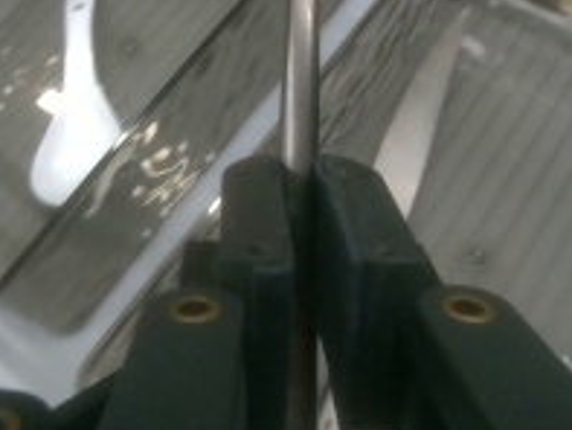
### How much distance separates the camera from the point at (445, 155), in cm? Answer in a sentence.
In camera coordinates, the point at (445, 155) has a depth of 28.6 cm.

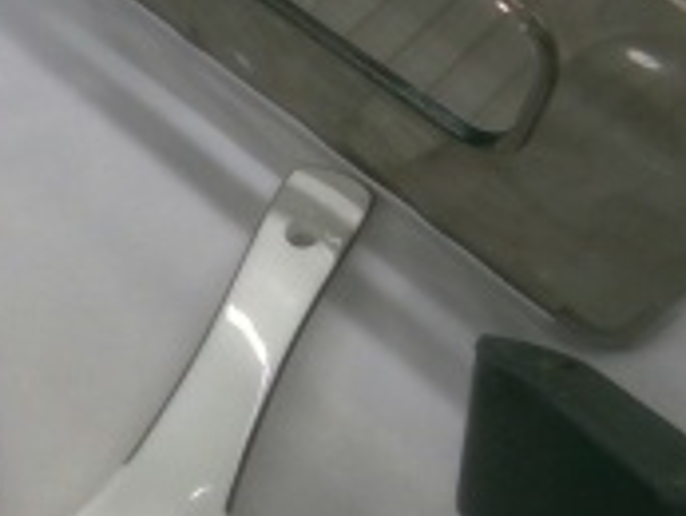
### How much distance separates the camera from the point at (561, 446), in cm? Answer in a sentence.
In camera coordinates, the point at (561, 446) has a depth of 8.4 cm.

